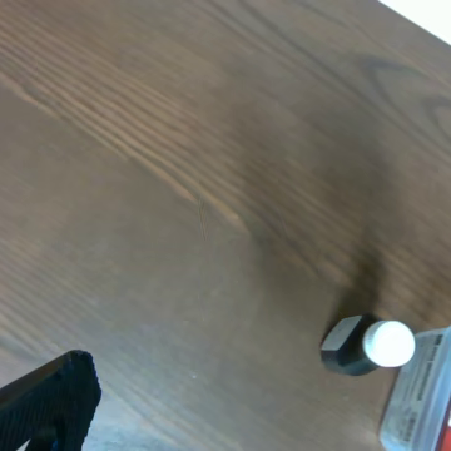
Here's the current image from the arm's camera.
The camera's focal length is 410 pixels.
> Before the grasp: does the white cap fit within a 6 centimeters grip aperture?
yes
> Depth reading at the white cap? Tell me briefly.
Roughly 27.1 centimeters.
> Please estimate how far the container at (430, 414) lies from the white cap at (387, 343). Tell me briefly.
6.7 centimeters
